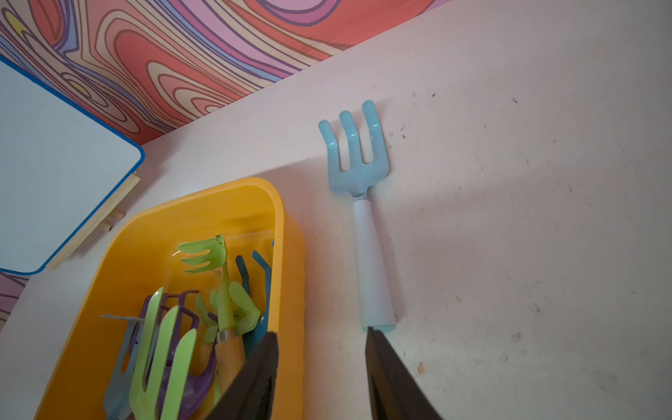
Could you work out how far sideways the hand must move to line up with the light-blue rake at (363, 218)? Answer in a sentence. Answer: Measured left/right from the fingertips, the light-blue rake at (363, 218) sits 0.031 meters to the right.
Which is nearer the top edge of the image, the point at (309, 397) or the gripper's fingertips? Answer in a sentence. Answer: The gripper's fingertips are closer to the top edge than the point at (309, 397).
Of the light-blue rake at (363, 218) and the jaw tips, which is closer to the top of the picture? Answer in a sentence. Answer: The light-blue rake at (363, 218) is nearer the top of the picture than the jaw tips.
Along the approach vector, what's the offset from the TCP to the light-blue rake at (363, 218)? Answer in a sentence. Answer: Looking down the gripper's axis, the fingertips are behind the light-blue rake at (363, 218) by 0.124 meters.
